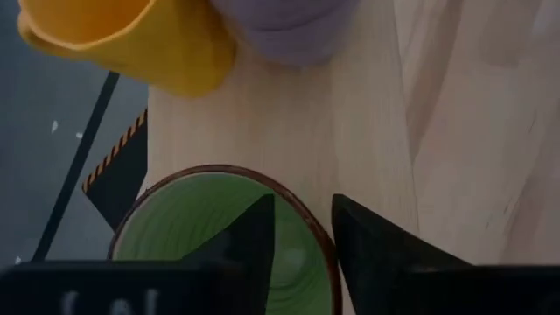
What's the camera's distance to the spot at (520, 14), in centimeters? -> 31.1
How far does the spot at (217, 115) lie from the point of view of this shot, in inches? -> 8.3
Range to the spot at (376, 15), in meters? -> 0.197
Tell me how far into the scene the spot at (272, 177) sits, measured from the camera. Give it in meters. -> 0.199
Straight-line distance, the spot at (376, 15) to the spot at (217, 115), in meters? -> 0.134
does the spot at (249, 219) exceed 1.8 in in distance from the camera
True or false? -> true
